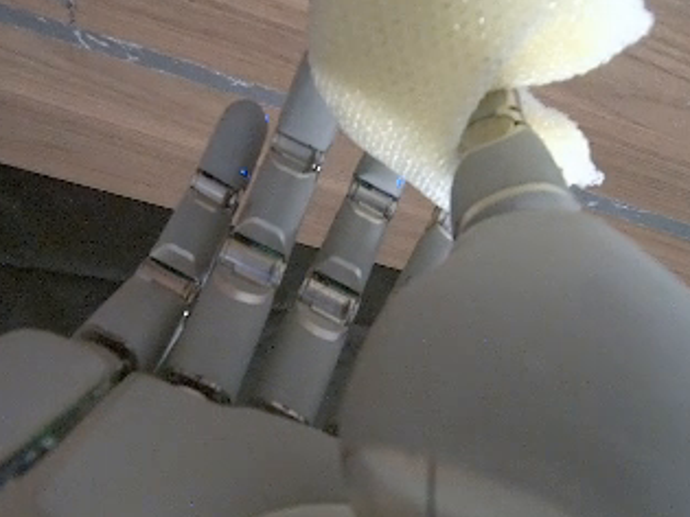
From the surface at (535, 53) to the surface at (7, 327) it is 0.52 m.
In the real scene, the surface at (653, 136) and the sponge near (461, 16) are separated by 0.23 m, point to point.
The difference in camera distance, the surface at (653, 136) minus the surface at (535, 53), is 0.17 m.
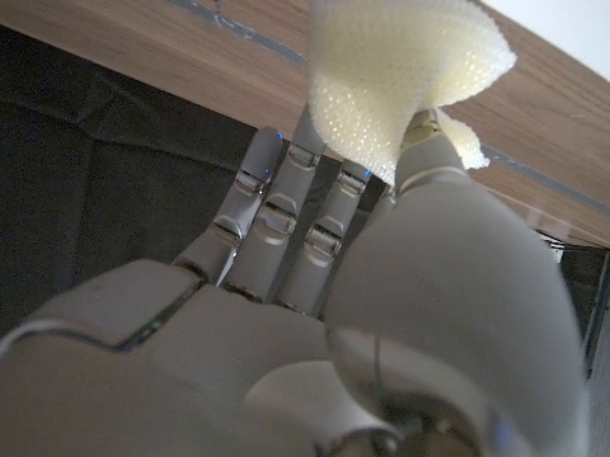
From the surface at (281, 56) to the surface at (197, 208) it is 0.31 m.
In the real scene, the surface at (61, 235) and the surface at (521, 140) are separated by 0.65 m, point to point.
The difference in camera distance, the surface at (197, 208) minus the surface at (281, 56), is 0.23 m.
